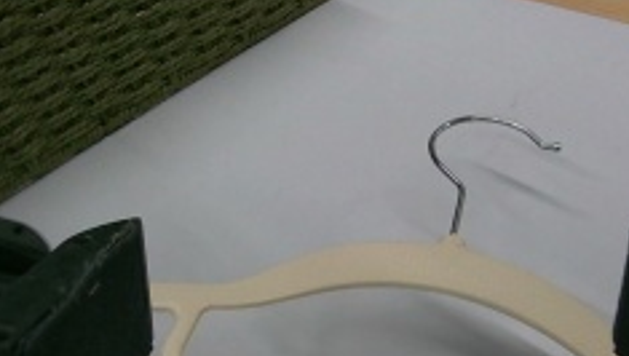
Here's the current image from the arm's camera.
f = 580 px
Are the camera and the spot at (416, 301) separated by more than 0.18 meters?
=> yes
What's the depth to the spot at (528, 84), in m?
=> 0.311 meters
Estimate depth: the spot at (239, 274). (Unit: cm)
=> 25.2 centimeters
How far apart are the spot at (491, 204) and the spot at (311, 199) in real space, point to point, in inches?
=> 3.3 inches
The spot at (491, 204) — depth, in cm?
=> 25.3 centimeters
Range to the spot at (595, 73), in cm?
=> 30.6 centimeters
